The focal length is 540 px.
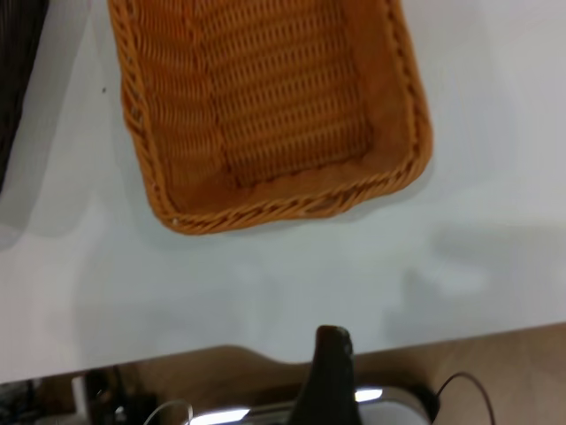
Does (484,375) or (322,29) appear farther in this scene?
(484,375)

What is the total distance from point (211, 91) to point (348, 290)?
20.2cm

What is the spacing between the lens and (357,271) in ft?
1.406

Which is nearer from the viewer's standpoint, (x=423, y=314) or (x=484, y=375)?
(x=423, y=314)

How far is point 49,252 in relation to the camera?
489mm

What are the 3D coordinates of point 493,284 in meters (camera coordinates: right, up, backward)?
(0.161, -0.050, -0.406)

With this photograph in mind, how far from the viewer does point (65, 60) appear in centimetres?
49.8

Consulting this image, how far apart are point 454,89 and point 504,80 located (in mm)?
37

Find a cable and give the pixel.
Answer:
(461, 374)

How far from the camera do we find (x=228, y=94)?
1.486 feet

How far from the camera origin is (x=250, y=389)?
1.205 meters

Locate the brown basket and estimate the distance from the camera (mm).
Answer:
[275, 106], 441 mm

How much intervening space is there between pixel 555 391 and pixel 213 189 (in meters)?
0.965

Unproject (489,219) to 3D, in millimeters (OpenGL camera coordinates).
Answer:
(160, -1, -410)

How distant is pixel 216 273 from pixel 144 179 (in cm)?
11.4

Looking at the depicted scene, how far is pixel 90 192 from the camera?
484mm

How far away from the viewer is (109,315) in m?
0.472

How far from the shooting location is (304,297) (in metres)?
0.436

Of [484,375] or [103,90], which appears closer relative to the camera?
[103,90]
